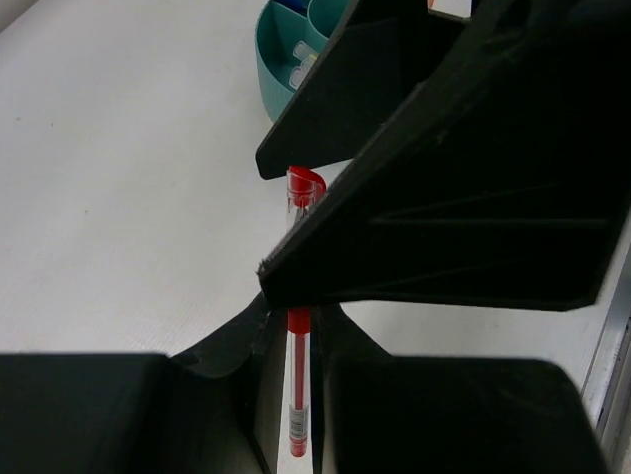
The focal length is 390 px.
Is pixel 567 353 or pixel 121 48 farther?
pixel 121 48

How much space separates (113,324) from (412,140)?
34.2cm

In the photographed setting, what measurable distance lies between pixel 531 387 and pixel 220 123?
0.417 metres

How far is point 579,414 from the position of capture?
0.031 m

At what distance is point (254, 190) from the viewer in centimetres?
38.8

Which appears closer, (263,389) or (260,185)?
(263,389)

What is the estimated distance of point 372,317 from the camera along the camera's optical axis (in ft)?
1.171

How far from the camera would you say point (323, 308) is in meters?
0.110

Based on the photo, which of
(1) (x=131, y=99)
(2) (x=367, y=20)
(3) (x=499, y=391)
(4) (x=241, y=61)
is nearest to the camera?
(3) (x=499, y=391)

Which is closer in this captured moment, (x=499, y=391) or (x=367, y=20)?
(x=499, y=391)

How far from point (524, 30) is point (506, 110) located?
0.013 m

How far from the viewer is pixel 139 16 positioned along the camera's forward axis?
1.463 ft

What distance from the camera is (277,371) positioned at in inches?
4.47

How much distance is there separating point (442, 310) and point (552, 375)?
0.350m

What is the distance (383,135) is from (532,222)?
37 millimetres

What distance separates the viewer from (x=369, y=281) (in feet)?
0.314

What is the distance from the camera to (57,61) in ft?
1.372

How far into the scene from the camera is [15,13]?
1.413 feet

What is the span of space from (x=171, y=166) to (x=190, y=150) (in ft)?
0.083

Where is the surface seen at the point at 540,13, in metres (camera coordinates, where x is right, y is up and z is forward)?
(0.036, 0.035, 0.062)

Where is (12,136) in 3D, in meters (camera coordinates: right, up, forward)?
(-0.303, 0.101, 0.386)

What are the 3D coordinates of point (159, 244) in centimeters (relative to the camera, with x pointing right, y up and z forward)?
(-14.6, -0.7, 36.4)

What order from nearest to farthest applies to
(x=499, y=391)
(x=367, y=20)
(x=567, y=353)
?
(x=499, y=391)
(x=367, y=20)
(x=567, y=353)
